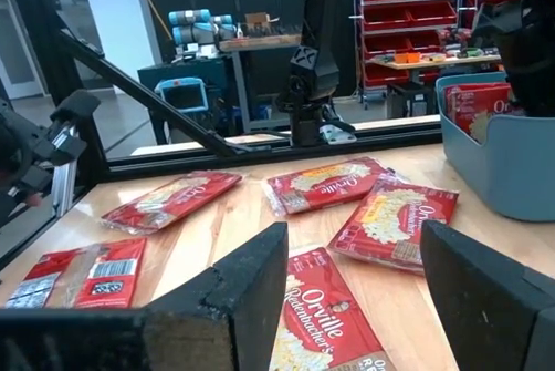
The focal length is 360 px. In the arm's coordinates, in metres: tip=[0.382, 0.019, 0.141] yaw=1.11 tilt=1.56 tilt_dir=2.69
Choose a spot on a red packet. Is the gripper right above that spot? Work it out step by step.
Red packet: pixel (328, 326)
Spot straight below the gripper: below the image
Offset right in the image ≈ -0.018 m
Offset up in the image ≈ 0.102 m
Image right, in the arm's axes = (cos(yaw), sin(yaw)) = (cos(1.11), sin(1.11)) = (0.445, 0.896)
Image up, in the arm's axes = (-sin(yaw), cos(yaw)) = (-0.896, 0.445)
Move = offset right × image right + offset up × image up = -0.018 × (0.445, 0.896) + 0.102 × (-0.896, 0.445) = (-0.099, 0.029) m
New position = tip + move = (0.382, 0.019) + (-0.099, 0.029) = (0.283, 0.048) m
Length of the move = √((-0.099)² + 0.029²) = 0.103 m
Lined up (within 0.02 m)? 0.103 ≥ 0.02, so no
